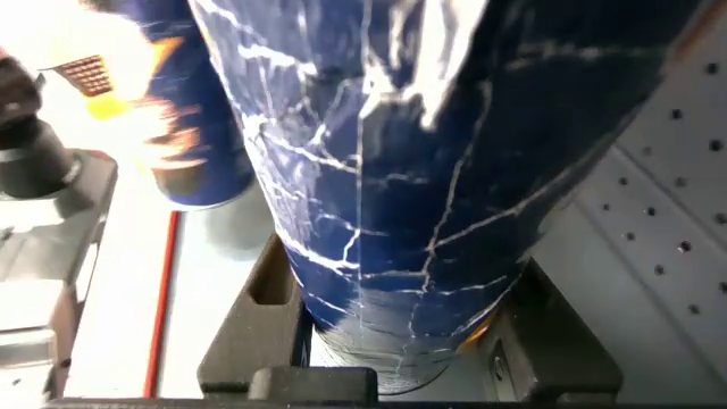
Distance of the spot at (652, 358) from camera < 0.15 meters?
No.
Is the gap between the camera and the spot at (612, 281) smaller than 0.3 meters?
Yes.
Taking depth into account, what's the distance between the spot at (226, 239) and the spot at (67, 185) (meters)?
0.31
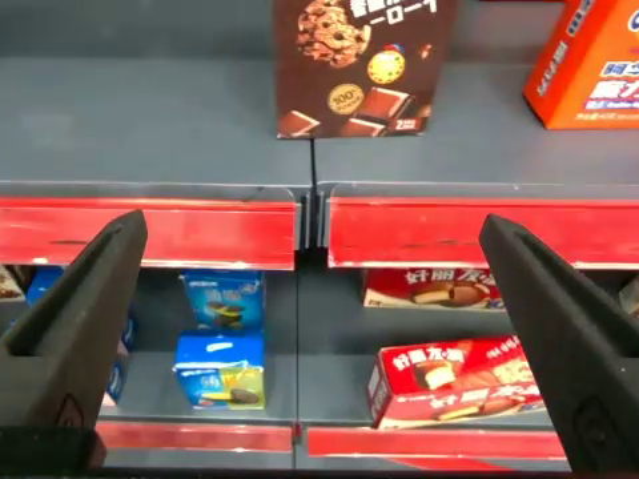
Distance of the spot at (237, 197) from camera < 0.098 meters?
No.
Is the gap between the camera and the spot at (457, 441) smaller than 0.91 meters?
Yes.
Taking depth into account, what's the distance between the spot at (605, 192) and the spot at (297, 297) (meters)?
0.47
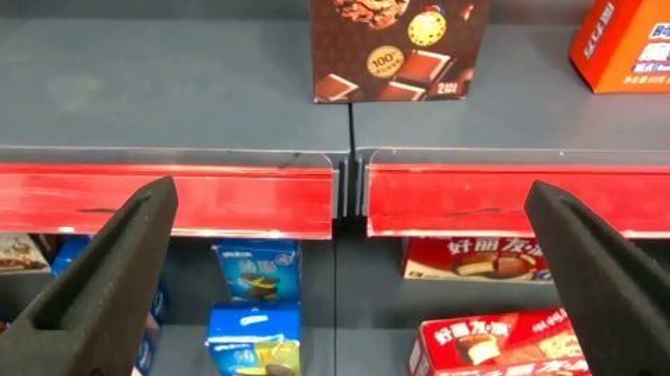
Distance of the spot at (445, 372) from camera < 0.8 meters?
Yes.
Is the gap between the camera and the spot at (489, 273) smaller than 1 meter?
Yes.
Taking depth into account, what's the distance between the spot at (445, 372) and the spot at (440, 155) (meters)?
0.31
